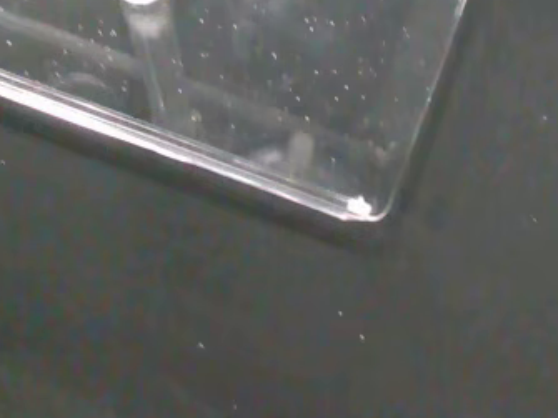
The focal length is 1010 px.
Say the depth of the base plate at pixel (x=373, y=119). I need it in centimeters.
31.9 centimeters

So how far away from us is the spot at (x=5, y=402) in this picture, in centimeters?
29.6 centimeters

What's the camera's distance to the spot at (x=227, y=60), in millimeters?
324 millimeters

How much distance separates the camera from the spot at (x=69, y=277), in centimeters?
30.6 centimeters

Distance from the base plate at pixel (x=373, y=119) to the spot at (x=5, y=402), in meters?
0.136 meters

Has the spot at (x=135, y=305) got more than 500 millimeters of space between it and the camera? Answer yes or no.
no

